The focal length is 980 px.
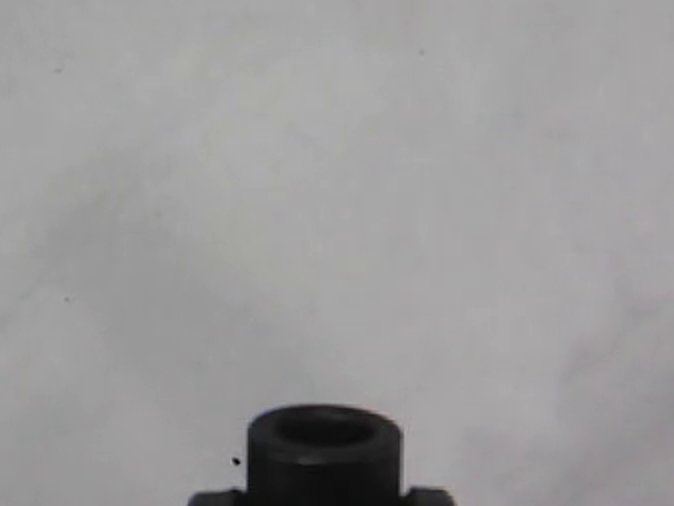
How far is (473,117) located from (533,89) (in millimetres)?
18

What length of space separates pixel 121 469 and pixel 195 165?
87 millimetres

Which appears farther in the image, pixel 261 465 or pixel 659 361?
pixel 659 361

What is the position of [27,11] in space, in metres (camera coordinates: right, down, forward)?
(-0.086, -0.067, 0.273)

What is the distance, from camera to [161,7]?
0.274m

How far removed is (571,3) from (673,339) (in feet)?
0.316

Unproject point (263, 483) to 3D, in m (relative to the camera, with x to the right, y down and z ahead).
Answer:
(-0.008, 0.025, 0.105)

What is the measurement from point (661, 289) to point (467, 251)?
54 mm

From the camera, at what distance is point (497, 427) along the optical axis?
0.275 meters

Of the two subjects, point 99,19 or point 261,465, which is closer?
point 261,465

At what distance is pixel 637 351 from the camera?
274 millimetres

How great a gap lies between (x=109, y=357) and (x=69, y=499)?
0.041 meters

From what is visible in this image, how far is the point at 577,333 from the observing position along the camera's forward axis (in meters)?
0.274

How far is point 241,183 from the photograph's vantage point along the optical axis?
0.274m

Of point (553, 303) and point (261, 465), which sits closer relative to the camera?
point (261, 465)

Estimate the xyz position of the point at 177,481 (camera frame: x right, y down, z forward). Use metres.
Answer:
(-0.045, 0.064, 0.275)

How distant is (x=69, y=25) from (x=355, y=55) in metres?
0.080

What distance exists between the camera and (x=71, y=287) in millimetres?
274

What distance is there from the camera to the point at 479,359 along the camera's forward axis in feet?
0.900

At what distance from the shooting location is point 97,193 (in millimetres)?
274

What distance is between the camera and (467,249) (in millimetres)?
274
